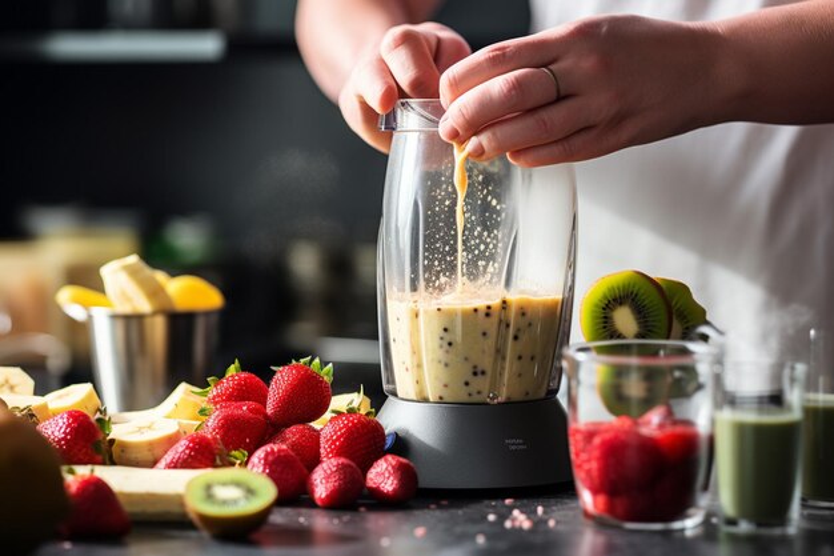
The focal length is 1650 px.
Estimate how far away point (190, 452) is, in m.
0.987
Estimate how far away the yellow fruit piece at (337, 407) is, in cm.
113.8
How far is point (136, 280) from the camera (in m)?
1.424
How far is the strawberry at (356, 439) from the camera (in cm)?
102.0
